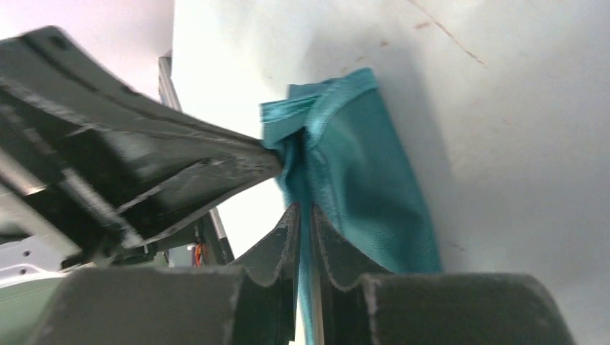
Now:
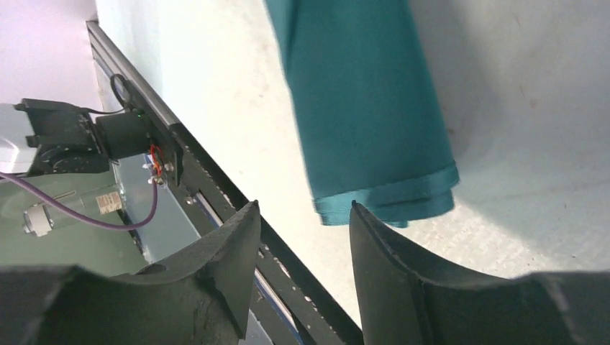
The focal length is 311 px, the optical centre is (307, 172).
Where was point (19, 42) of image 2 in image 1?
hidden
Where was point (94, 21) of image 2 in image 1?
[167, 57]
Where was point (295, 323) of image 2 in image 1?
out of view
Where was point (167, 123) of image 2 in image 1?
[219, 237]
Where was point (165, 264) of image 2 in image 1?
on the gripper
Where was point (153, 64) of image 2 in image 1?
hidden
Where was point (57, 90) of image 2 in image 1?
hidden
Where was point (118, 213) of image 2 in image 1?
hidden
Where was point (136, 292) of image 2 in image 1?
on the gripper
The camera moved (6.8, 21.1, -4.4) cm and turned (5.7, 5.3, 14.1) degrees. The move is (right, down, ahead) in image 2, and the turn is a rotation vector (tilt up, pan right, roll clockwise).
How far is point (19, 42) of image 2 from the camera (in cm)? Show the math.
In image 1: hidden, so can't triangulate
Depth by eye ≈ 54.2 cm
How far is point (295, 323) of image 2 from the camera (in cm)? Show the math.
In image 1: out of view, so can't triangulate
Depth by eye ≈ 30.6 cm
